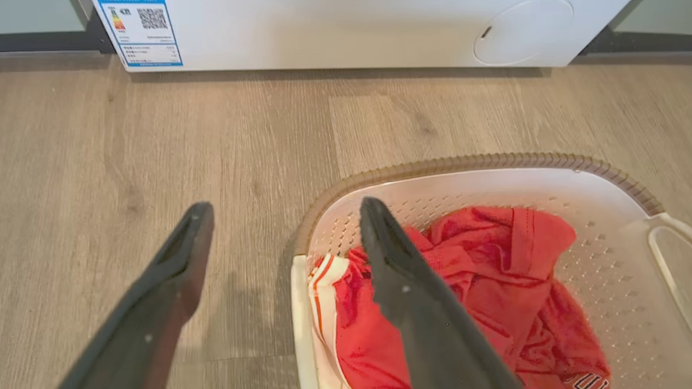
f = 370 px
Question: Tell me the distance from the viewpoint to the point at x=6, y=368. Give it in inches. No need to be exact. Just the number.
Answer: 12

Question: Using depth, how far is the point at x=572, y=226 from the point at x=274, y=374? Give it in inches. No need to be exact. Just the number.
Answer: 12

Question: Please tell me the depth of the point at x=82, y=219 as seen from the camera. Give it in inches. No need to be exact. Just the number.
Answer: 15

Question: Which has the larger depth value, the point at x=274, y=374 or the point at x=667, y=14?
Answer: point at x=667, y=14

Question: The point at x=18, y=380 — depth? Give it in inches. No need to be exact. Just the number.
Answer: 12

